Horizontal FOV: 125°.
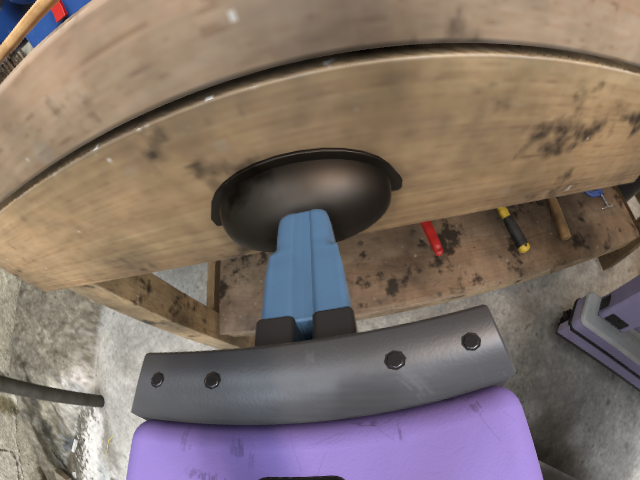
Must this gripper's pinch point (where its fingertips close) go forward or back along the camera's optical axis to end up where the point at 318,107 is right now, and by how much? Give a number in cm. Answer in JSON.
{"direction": "back", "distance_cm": 2.9}

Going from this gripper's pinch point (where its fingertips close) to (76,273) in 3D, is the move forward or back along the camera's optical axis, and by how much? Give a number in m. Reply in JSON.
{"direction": "forward", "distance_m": 0.061}

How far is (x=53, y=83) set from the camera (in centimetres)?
6.4

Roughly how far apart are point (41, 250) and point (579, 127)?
37.2 centimetres

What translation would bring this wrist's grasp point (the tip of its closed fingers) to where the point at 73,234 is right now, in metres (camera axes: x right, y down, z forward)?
(-0.159, -0.006, 0.015)

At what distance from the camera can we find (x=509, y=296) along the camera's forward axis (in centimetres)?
79.2

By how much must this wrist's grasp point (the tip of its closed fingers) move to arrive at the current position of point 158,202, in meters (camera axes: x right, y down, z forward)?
(-0.081, -0.022, 0.005)

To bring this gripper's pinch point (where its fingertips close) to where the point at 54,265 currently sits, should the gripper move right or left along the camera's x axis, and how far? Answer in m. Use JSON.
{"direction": "left", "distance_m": 0.221}

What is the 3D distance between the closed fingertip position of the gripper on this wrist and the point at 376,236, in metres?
0.589

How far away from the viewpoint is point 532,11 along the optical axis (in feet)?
0.204

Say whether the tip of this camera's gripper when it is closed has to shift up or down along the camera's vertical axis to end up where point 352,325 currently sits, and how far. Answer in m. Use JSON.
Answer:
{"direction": "down", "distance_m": 0.020}

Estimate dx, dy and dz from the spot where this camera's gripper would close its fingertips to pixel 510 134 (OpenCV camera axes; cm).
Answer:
(9.9, -5.5, -1.2)

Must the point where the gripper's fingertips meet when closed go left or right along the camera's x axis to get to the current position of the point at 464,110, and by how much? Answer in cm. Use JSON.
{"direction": "right", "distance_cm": 6.5}

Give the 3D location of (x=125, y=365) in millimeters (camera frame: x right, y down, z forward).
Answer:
(-756, 488, 897)

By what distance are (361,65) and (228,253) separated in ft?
0.481

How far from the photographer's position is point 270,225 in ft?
0.422

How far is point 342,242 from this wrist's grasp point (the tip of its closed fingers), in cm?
58.4

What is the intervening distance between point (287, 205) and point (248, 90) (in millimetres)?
51

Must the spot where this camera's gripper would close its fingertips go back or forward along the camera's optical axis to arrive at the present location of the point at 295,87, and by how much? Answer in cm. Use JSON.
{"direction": "back", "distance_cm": 3.7}

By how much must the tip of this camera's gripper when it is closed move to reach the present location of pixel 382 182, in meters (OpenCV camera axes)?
(0.032, -0.029, 0.001)
